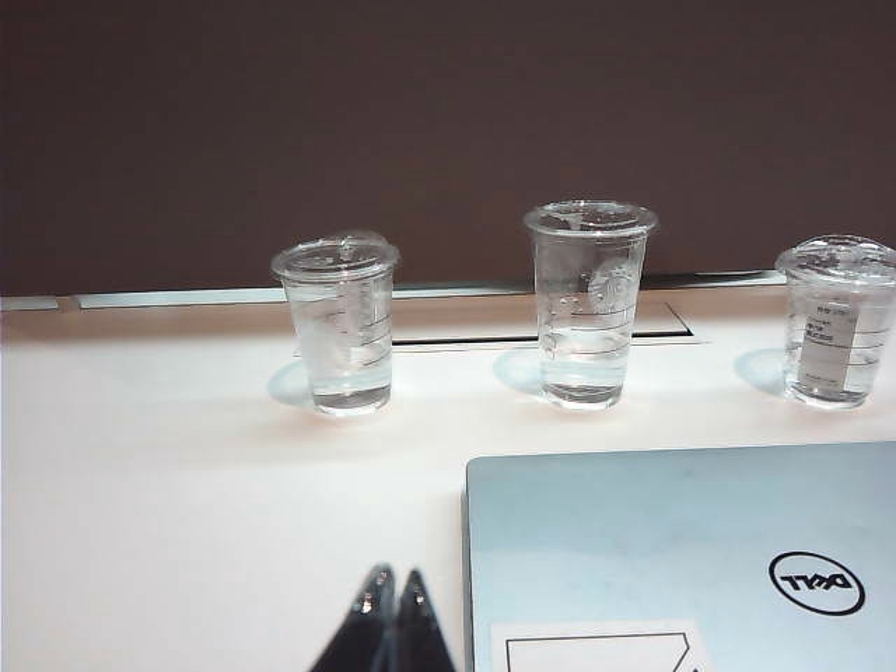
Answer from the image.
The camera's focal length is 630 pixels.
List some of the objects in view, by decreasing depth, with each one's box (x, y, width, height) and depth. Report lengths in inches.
- clear plastic cup: [272, 231, 127, 185], 17.8 in
- clear plastic cup: [776, 235, 120, 172], 17.4 in
- clear plastic cup: [524, 200, 134, 209], 17.3 in
- silver Dell laptop: [465, 441, 431, 231], 12.5 in

